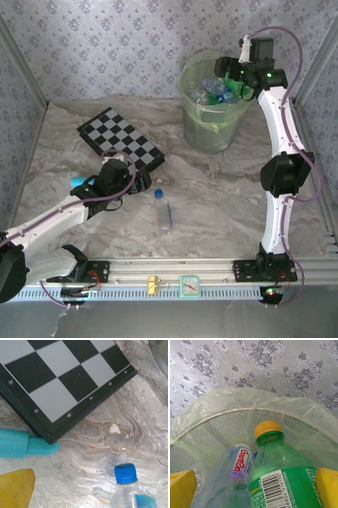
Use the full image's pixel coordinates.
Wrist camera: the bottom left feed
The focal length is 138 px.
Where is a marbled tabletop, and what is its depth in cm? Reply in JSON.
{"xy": [154, 434], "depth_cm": 27.1}
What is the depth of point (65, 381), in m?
0.17
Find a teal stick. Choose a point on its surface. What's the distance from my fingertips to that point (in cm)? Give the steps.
Where the fingertips would meet: pixel (102, 475), depth ≈ 9.3 cm
Teal stick: pixel (12, 443), depth ≈ 14.3 cm
Forward = object depth - fingertip depth = 14.3 - 9.3 = 5.0 cm
Right of the fingertips ≈ -9.5 cm
Down from the fingertips ≈ -1.4 cm
Distance = √(forward² + right² + down²) = √(5.0² + (-9.5)² + (-1.4)²) = 10.8 cm
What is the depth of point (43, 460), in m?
0.18
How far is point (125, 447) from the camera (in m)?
0.24
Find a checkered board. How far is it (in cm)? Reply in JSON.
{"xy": [57, 378], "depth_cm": 16.8}
